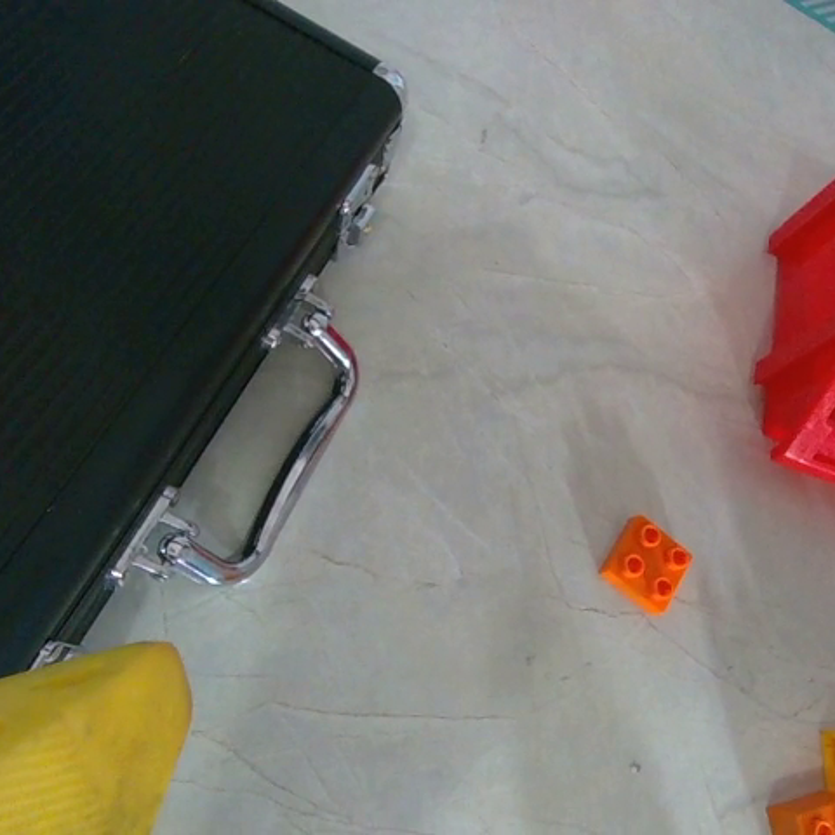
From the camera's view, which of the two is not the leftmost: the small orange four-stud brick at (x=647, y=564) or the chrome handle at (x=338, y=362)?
the small orange four-stud brick
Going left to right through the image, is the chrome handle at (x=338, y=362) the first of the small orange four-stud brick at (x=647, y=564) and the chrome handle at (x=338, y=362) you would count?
yes
